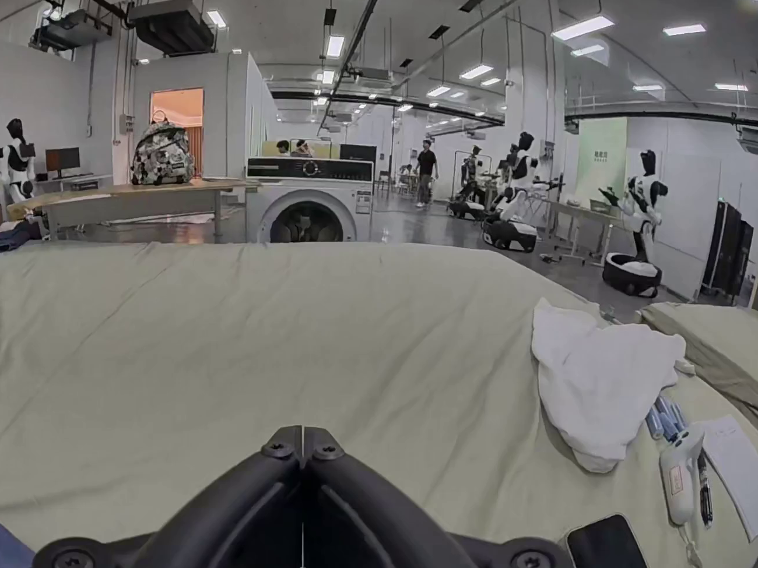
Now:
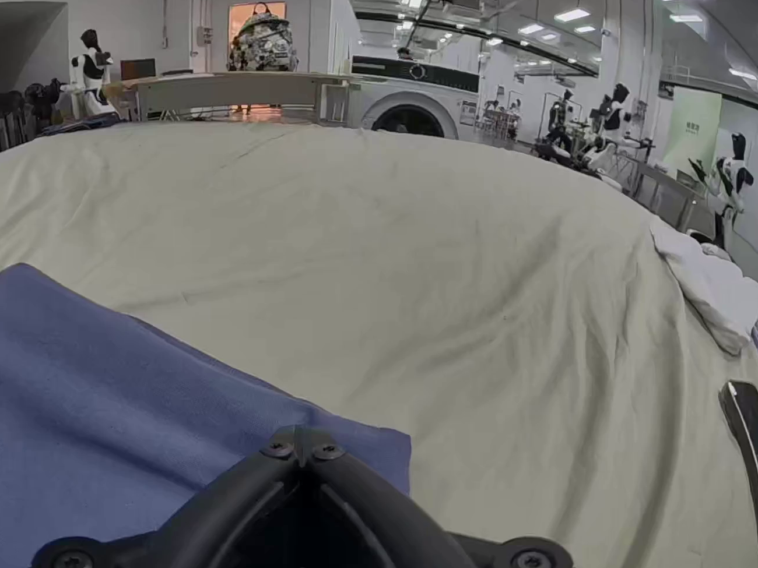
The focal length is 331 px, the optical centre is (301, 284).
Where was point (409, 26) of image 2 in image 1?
[324, 102]
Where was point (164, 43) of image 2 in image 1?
[88, 131]
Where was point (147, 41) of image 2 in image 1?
[72, 128]
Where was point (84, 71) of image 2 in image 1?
[9, 162]
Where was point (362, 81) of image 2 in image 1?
[258, 184]
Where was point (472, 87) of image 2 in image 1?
[365, 176]
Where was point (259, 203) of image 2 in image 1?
[105, 392]
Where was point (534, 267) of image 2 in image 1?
[342, 443]
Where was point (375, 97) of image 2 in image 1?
[271, 198]
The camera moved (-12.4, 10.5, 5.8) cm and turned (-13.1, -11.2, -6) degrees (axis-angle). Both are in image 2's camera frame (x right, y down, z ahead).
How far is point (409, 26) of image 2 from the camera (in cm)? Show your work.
In image 1: (324, 102)
Lens distortion: too large to triangulate
Depth ≈ 586.2 cm
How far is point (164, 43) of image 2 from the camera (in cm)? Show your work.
In image 1: (88, 131)
Lens distortion: too large to triangulate
Depth ≈ 470.7 cm
